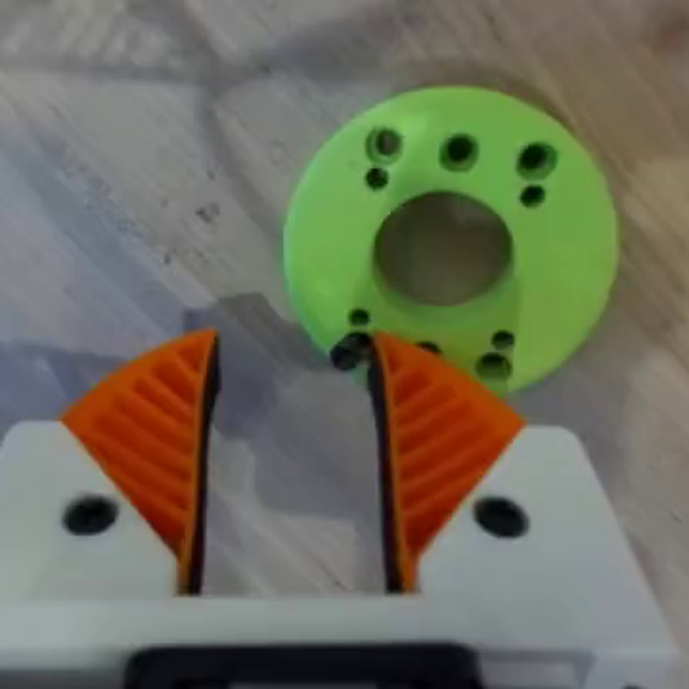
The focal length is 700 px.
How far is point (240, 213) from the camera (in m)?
0.220
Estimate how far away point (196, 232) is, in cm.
22.5
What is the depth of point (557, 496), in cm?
14.1
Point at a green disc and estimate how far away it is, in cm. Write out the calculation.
Pixel: (456, 140)
Edge pixels: (294, 194), (615, 269)
Size in the image = sqrt((615 - 294)**2 + (269 - 194)**2) = 330 px
Real size ~ 8.7 cm
Depth = focal length * real size / size in the image = 700 * 8.7 / 330 = 18.5 cm
